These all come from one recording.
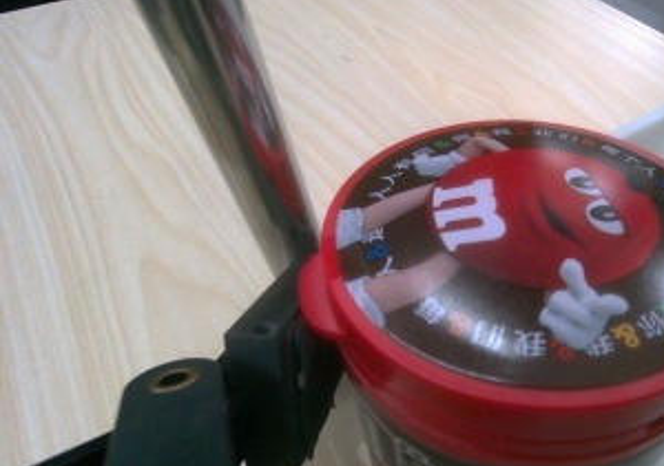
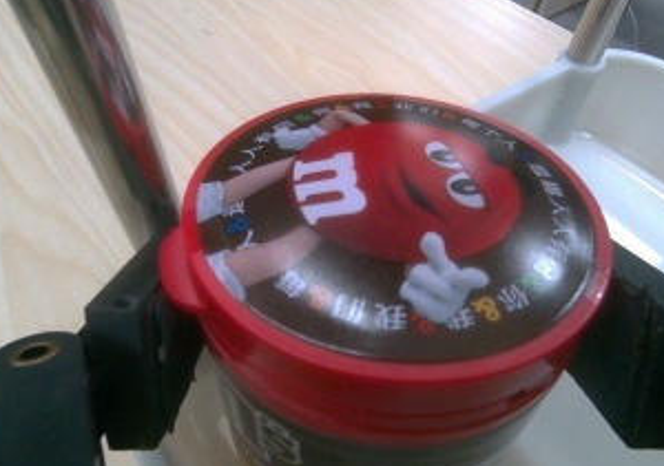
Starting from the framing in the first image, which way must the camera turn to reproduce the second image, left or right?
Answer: right
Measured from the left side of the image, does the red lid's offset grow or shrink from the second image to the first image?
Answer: grow
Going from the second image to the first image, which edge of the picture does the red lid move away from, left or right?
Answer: left
